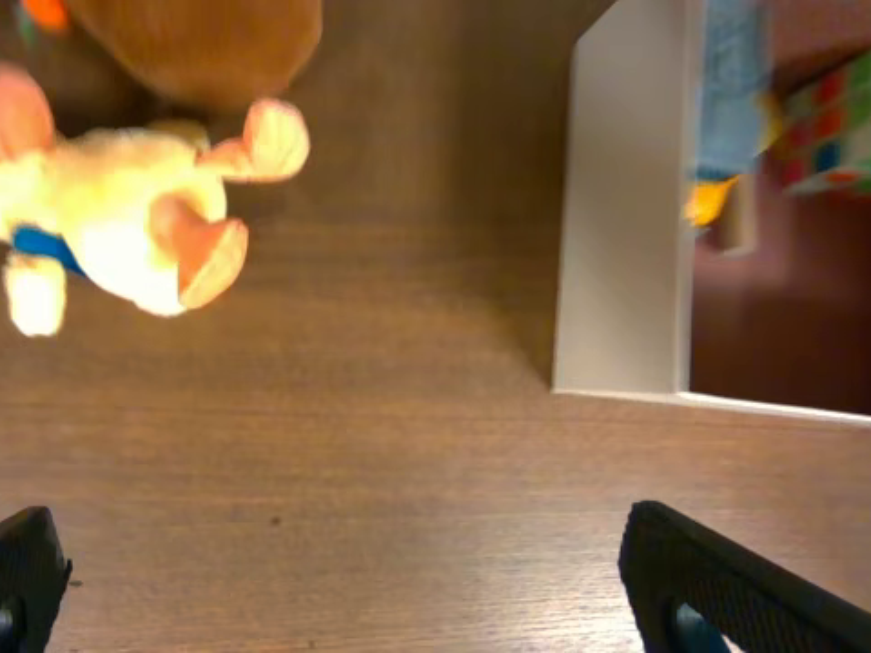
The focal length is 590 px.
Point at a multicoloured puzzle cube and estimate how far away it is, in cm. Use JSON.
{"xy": [851, 146], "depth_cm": 29.7}
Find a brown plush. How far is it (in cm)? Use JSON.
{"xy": [220, 53], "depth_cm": 25.5}
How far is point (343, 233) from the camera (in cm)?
30.0
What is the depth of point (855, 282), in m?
0.343
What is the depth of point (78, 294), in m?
0.276
